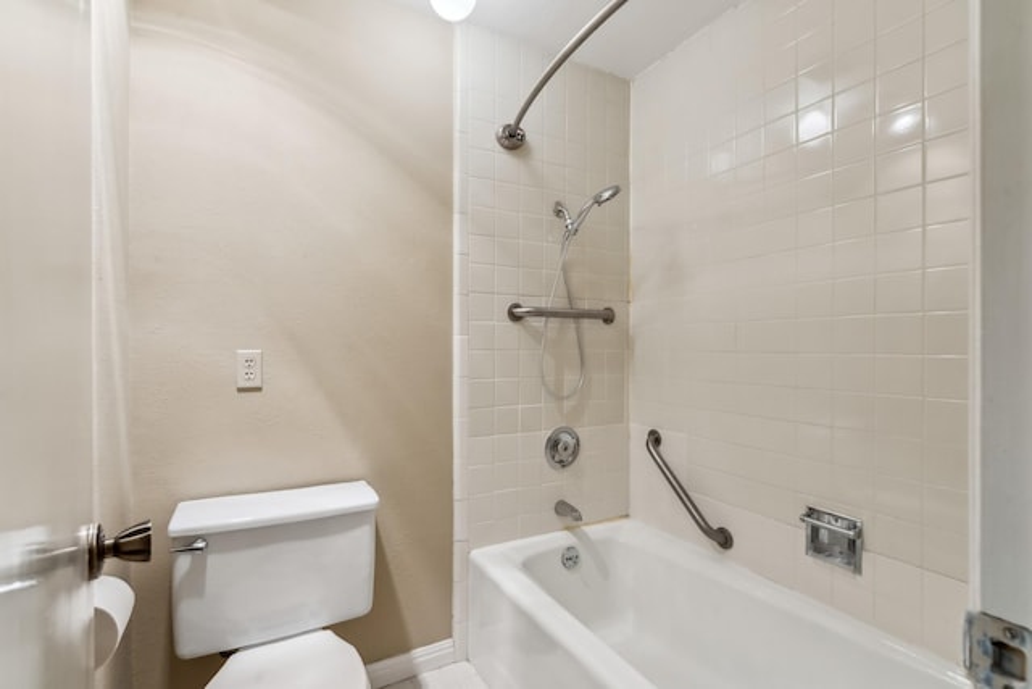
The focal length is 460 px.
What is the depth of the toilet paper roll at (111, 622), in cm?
88.4
